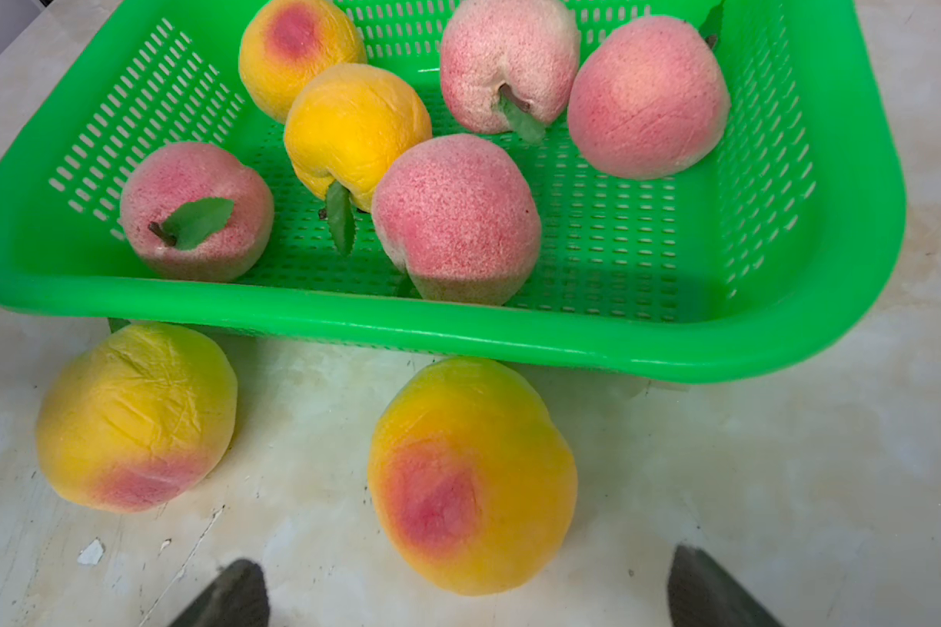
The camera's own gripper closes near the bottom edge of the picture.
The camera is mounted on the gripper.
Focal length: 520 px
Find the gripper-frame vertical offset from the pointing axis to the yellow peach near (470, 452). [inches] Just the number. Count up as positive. -1.2
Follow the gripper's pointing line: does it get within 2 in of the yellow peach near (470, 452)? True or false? True.
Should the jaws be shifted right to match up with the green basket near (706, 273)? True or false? True.
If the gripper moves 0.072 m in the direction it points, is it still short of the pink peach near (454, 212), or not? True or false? True.
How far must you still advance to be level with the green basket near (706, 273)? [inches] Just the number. 6.6
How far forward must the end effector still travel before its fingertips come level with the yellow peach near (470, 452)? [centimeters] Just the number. 6.8
